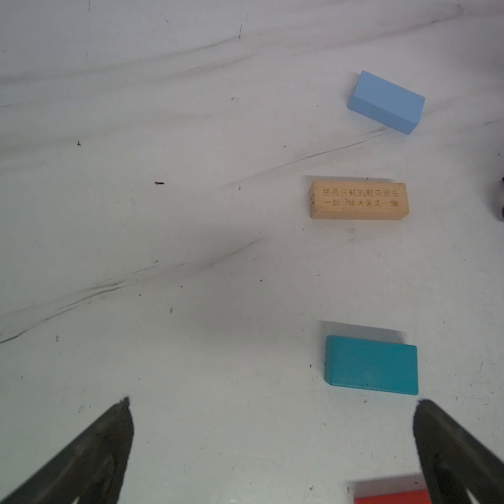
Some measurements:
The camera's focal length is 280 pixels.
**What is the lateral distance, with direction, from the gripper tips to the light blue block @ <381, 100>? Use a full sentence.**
For the fingers to line up with the light blue block @ <381, 100>, the hand should shift 10.3 centimeters to the right.

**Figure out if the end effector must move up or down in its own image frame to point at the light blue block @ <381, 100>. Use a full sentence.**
In the wrist camera frame, the gripper points at the light blue block @ <381, 100> by going up.

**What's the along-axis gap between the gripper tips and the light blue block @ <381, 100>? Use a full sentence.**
Looking down the gripper's axis, the fingertips are behind the light blue block @ <381, 100> by 20.4 centimeters.

